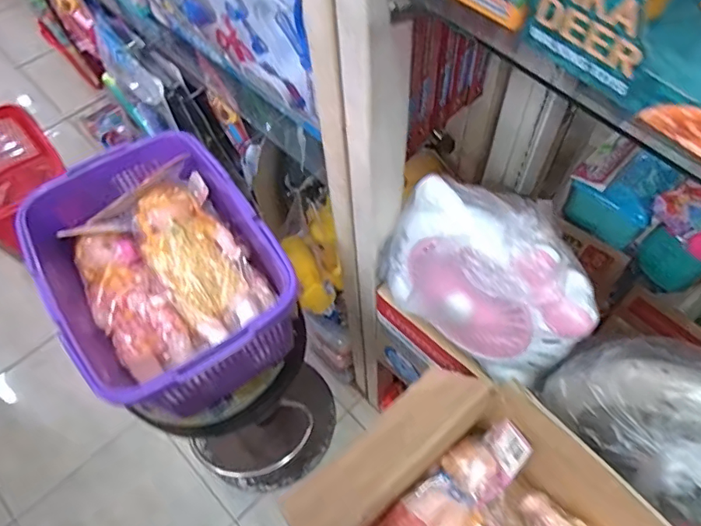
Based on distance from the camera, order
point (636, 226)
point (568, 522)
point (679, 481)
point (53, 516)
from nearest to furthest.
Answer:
point (679, 481)
point (568, 522)
point (636, 226)
point (53, 516)

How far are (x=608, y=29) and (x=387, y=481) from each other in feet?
1.523

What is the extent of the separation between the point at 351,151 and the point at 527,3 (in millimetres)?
292

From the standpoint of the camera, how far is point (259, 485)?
138.6 cm

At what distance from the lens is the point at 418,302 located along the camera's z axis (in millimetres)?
695

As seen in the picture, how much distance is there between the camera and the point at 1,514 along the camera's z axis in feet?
4.600

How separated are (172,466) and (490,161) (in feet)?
3.658

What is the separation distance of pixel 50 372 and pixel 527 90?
1491mm

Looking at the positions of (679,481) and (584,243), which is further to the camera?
(584,243)

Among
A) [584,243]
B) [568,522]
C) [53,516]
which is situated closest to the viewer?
[568,522]

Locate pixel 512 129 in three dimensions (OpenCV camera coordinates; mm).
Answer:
(259, -214, 842)

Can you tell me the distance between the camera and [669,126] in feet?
1.041

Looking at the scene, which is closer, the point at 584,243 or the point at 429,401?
the point at 429,401

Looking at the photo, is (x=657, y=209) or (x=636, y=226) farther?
(x=636, y=226)

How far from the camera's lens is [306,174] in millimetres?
911

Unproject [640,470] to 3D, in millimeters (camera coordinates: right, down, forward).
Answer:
(319, 228, 570)

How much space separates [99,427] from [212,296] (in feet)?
2.911

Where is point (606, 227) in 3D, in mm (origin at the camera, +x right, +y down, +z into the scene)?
(509, -70, 1034)

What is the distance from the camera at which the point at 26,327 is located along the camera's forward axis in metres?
1.662

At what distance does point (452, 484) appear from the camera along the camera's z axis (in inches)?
25.74

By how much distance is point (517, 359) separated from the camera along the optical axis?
0.672m

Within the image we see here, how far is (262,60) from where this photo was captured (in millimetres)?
782

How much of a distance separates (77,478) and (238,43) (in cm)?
120.0
